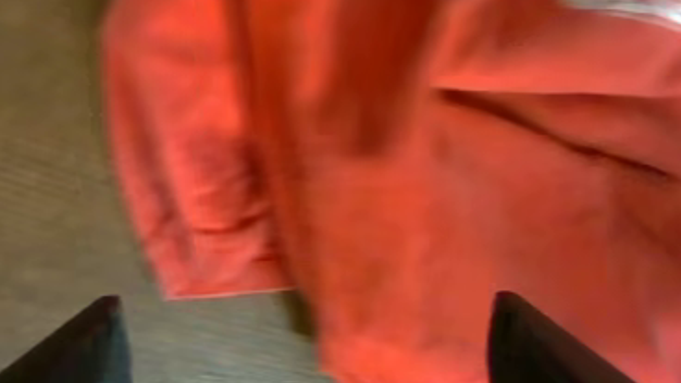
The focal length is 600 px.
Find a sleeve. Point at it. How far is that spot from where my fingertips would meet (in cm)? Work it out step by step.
Where the fingertips would meet: at (307, 327), depth ≈ 9.5 cm
Sleeve: at (173, 65), depth ≈ 14.6 cm
Forward = object depth − fingertip depth = 14.6 − 9.5 = 5.1 cm
Right of the fingertips ≈ -3.3 cm
Down from the fingertips ≈ -4.6 cm
Total distance = √(forward² + right² + down²) = √(5.1² + (-3.3)² + (-4.6)²) = 7.6 cm
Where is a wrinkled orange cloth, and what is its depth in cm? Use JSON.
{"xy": [502, 32], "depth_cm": 21.4}
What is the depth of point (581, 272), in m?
0.252
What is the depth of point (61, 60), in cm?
15.3
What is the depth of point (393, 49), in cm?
15.6
